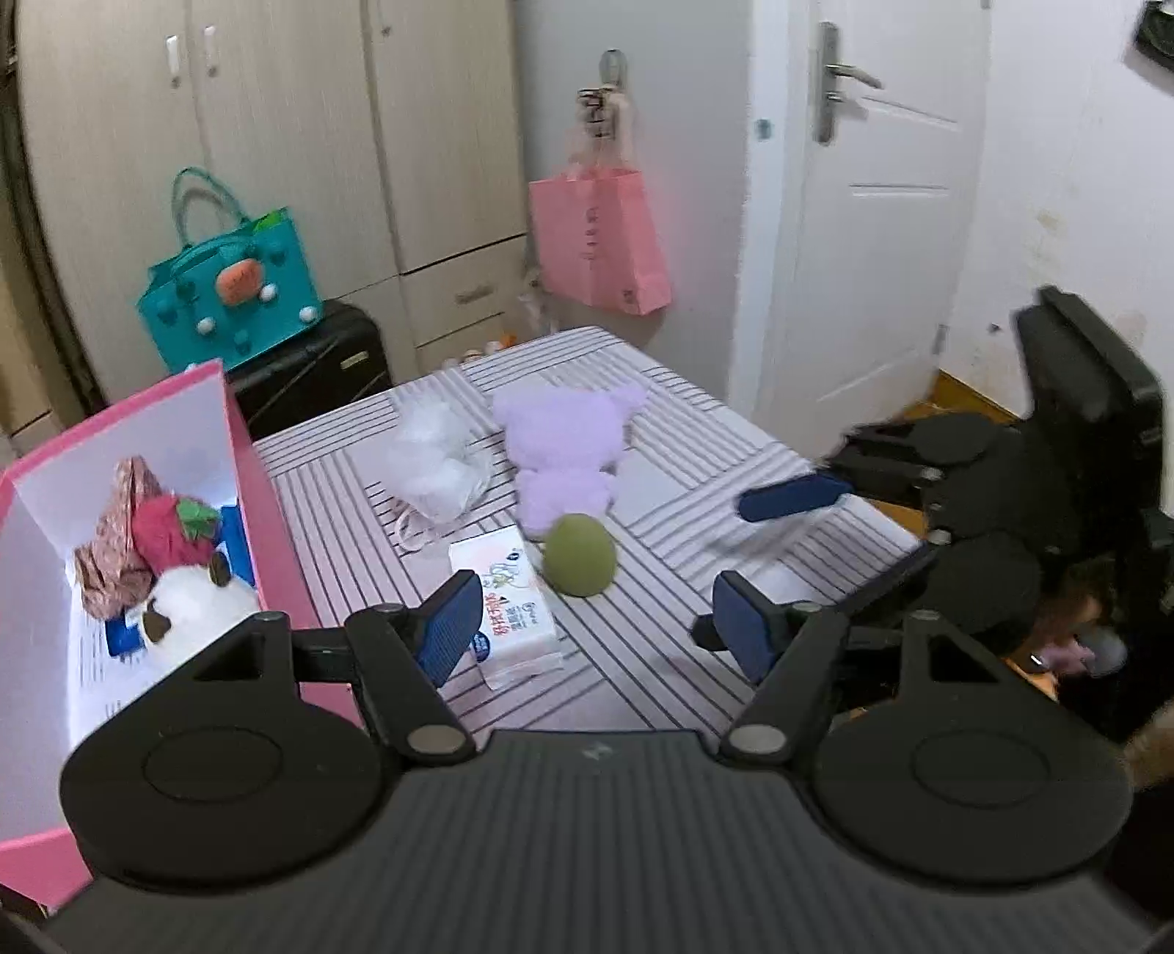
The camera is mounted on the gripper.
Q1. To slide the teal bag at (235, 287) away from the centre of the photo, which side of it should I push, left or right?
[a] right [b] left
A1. a

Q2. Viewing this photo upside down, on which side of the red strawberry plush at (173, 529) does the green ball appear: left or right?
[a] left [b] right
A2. a

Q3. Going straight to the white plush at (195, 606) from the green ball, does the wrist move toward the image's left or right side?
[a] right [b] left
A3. b

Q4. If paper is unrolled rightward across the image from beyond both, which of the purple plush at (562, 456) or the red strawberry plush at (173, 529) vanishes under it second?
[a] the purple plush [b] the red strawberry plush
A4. a

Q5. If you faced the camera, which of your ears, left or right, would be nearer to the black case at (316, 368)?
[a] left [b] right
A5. b

